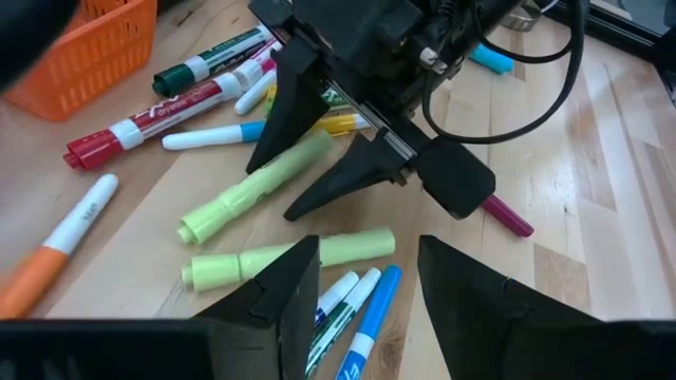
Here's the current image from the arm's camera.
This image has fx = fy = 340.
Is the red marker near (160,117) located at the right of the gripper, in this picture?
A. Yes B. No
B. No

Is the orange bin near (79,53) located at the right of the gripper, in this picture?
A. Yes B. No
B. No

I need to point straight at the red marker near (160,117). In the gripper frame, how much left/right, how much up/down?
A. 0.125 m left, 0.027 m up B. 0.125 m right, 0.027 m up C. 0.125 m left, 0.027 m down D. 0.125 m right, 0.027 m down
A. 0.125 m left, 0.027 m up

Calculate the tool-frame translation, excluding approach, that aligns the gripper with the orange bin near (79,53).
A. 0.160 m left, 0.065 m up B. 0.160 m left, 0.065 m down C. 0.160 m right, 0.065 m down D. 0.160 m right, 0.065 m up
A. 0.160 m left, 0.065 m up

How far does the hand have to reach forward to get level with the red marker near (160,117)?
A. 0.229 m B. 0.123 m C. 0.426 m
B. 0.123 m

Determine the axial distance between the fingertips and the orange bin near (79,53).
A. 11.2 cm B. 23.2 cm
A. 11.2 cm

